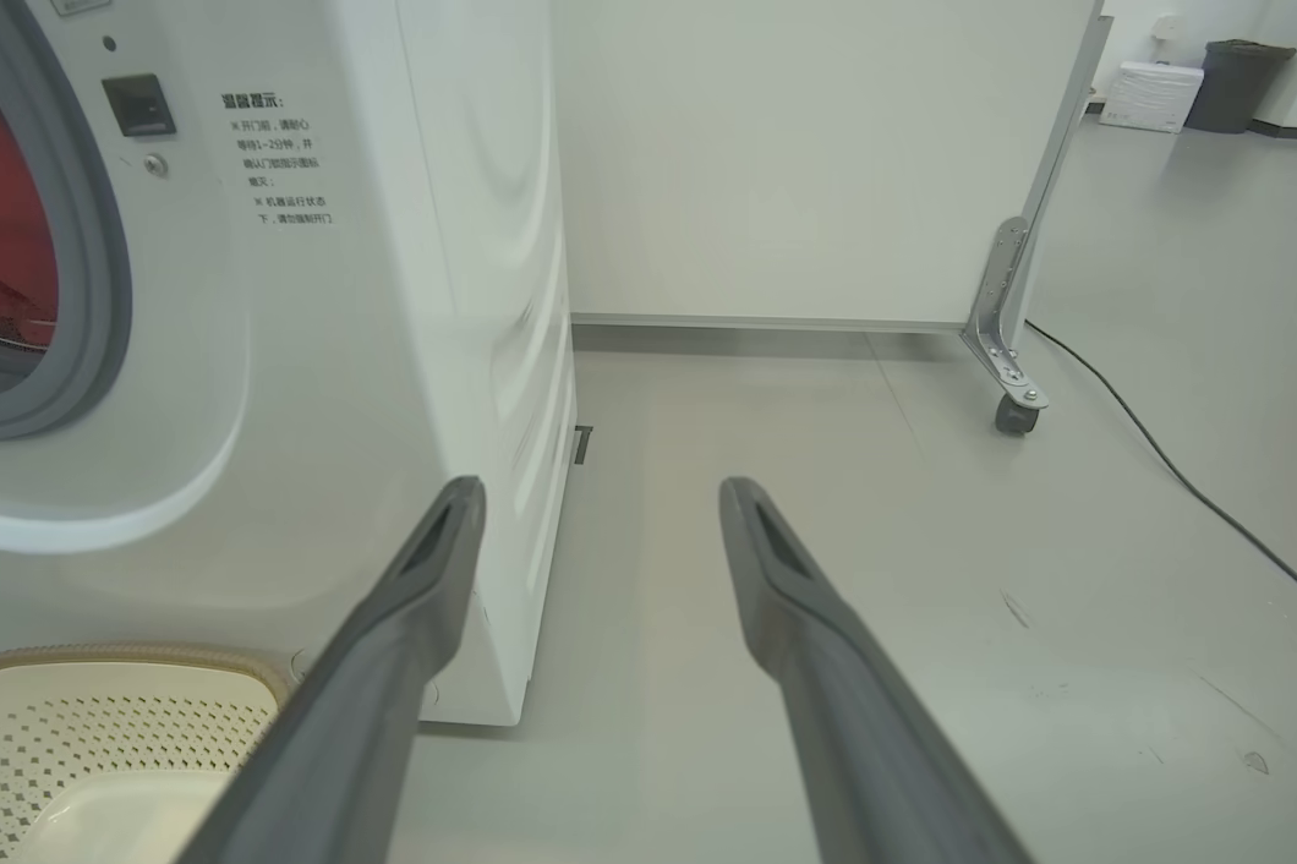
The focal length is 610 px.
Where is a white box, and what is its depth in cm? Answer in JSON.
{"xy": [1143, 97], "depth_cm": 199.4}
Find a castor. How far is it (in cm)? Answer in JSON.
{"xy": [1011, 413], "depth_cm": 73.6}
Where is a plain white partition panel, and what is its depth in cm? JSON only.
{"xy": [800, 159], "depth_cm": 71.7}
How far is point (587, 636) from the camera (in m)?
0.542
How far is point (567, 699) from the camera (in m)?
0.496
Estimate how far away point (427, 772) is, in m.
0.450
